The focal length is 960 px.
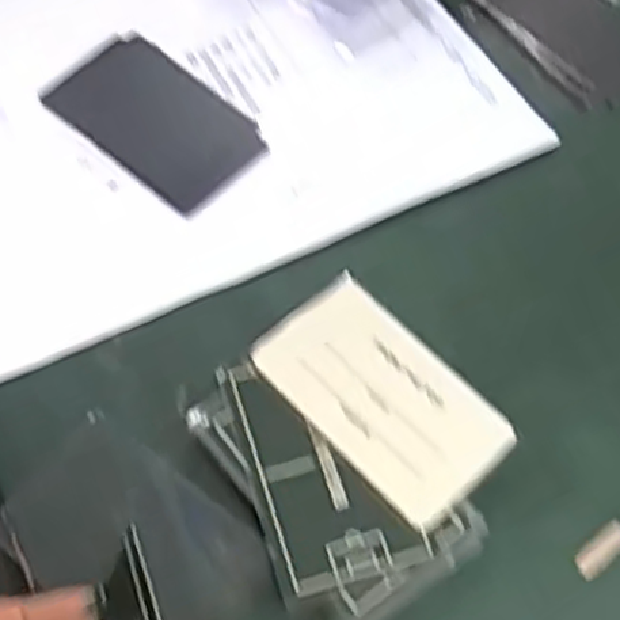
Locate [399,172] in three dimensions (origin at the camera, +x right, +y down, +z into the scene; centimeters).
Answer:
(3.8, -5.9, 41.4)

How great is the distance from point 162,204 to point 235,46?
93 mm

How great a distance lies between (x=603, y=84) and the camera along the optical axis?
0.462 metres

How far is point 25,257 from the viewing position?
37.7cm

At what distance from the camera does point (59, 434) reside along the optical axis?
344 millimetres

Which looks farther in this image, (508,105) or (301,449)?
(508,105)

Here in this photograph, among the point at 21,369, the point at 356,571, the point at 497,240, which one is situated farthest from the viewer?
the point at 497,240

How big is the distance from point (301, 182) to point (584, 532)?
0.573 ft

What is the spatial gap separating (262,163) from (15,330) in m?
0.128

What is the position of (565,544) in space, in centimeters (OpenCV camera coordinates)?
(8.9, 8.2, 35.6)

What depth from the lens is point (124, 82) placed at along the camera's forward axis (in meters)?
0.428

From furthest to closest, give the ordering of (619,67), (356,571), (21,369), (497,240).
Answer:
(619,67), (497,240), (21,369), (356,571)

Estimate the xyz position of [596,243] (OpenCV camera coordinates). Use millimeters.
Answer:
(118, -28, 412)

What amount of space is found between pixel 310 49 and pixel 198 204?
4.10 inches

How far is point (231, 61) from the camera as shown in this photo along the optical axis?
0.437 m

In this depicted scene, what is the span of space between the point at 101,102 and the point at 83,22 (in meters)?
0.046

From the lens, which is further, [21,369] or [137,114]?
[137,114]

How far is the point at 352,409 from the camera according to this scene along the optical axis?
0.345 m

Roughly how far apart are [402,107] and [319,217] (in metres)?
0.072

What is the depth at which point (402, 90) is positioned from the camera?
0.439 m

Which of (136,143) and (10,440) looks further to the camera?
(136,143)

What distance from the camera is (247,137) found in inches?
16.44

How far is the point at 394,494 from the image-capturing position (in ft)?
1.098
